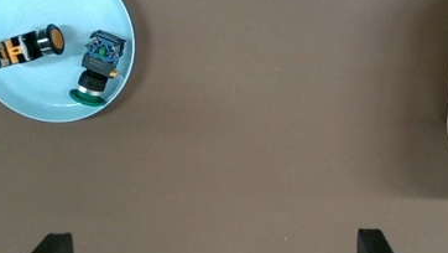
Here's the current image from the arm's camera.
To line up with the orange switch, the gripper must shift left.
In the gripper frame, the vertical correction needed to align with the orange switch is 5cm up.
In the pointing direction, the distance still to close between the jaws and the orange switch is 34cm.
